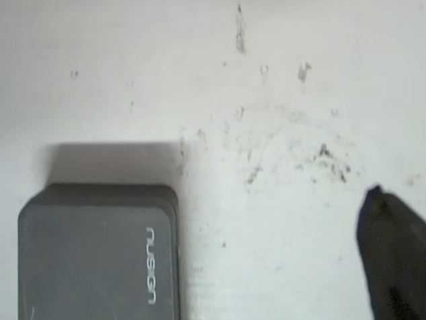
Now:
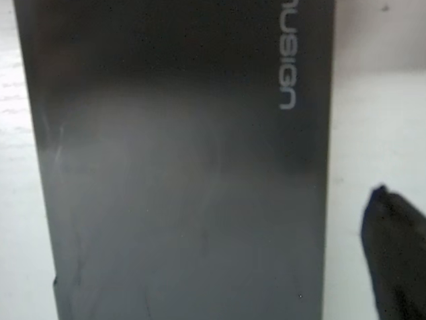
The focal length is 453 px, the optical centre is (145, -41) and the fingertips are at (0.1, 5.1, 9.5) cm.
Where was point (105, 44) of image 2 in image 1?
[62, 256]
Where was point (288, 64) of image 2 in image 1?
[151, 275]
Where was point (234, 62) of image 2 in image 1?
[127, 272]
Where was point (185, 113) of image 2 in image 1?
[100, 303]
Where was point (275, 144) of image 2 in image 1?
out of view
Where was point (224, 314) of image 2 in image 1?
out of view
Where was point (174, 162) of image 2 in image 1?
out of view
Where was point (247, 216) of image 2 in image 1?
out of view
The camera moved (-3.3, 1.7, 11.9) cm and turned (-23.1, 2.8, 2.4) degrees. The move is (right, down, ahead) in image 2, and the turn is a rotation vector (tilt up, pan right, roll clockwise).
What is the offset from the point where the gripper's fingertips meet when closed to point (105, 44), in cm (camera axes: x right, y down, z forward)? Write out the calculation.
Match in image 1: (62, 256)
Lens distortion: small, but non-square pixels can throw off triangulation
Estimated depth ≈ 9.7 cm
Right of the camera = (x − centre x) × depth ÷ focal length = (105 − 145) × 9.7 ÷ 453 = -0.9 cm
Down from the camera = (y − centre y) × depth ÷ focal length = (44 − (-41)) × 9.7 ÷ 453 = 1.8 cm
From the fingertips = (right, down, depth) − fingertips = (-0.9, 1.8, 9.7) − (0.1, 5.1, 9.5) = (-1.0, -3.3, 0.2) cm
Between the fingers? no
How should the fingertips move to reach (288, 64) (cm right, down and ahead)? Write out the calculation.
Match in image 1: (151, 275)
Lens distortion: small
Without the rotation = (151, 275) rotated by (23.1, -2.8, -2.4) degrees = (137, 54)
Shift in x = 137 − 288 = -151 px
Pixels from centre = 137 − 145 = -8 px
Depth = (focal length × move right − pixels from centre × move ahead) ÷ shift = (453 × (-3.3) − (-8) × 11.9) ÷ (-151) = (-1494.9 − (-95.2)) ÷ (-151) = -1399.7 ÷ (-151) = 9.3 cm
Right of the camera = (x − centre x) × depth ÷ focal length = (288 − 145) × 9.3 ÷ 453 = 2.9 cm
Down from the camera = (y − centre y) × depth ÷ focal length = (64 − (-41)) × 9.3 ÷ 453 = 2.2 cm
From the fingertips = (right, down, depth) − fingertips = (2.9, 2.2, 9.3) − (0.1, 5.1, 9.5) = (2.8, -2.9, -0.2) cm
Between the fingers? no
